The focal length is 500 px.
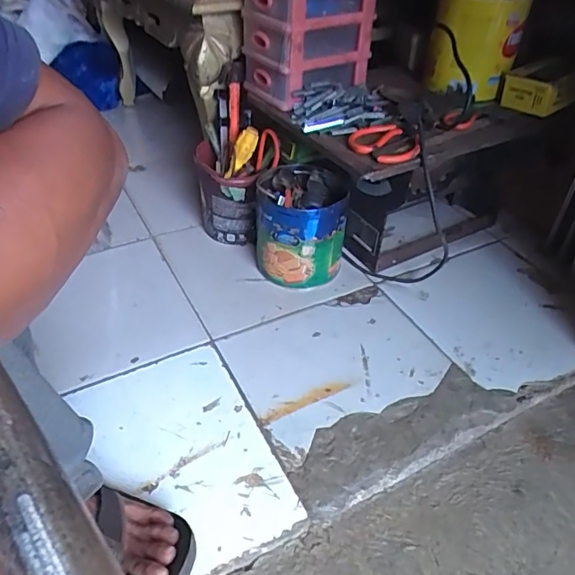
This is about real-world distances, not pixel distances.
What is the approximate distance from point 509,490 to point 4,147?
24.70 inches

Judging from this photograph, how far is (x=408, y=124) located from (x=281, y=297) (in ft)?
1.089

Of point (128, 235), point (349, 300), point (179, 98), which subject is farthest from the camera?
point (179, 98)

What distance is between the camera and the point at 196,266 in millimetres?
874

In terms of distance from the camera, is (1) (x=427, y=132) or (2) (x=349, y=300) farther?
(2) (x=349, y=300)

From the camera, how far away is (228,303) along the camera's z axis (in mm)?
803

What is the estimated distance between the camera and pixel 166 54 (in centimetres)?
121.5

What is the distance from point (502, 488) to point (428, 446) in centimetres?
9.6

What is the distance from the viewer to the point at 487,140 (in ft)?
2.471

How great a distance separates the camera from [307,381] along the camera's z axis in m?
0.693

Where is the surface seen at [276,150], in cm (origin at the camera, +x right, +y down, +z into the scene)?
(-1.7, -22.6, 82.6)

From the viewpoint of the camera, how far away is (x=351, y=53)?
2.615ft

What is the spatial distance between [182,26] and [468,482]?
0.799 metres

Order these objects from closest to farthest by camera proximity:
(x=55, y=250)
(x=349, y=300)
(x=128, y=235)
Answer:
1. (x=55, y=250)
2. (x=349, y=300)
3. (x=128, y=235)

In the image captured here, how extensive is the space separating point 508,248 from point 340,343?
1.415ft

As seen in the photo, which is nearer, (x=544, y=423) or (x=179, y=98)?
(x=544, y=423)

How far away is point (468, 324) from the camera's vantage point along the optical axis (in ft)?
2.588

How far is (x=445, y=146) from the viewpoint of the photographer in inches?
28.78

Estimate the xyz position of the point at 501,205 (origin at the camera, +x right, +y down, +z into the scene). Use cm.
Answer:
(43.4, -16.6, 101.2)

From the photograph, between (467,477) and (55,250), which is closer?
(55,250)

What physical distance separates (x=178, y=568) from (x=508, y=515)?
0.376 m

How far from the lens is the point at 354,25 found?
752 mm

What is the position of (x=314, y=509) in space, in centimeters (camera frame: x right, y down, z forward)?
(3.1, 24.9, 55.8)
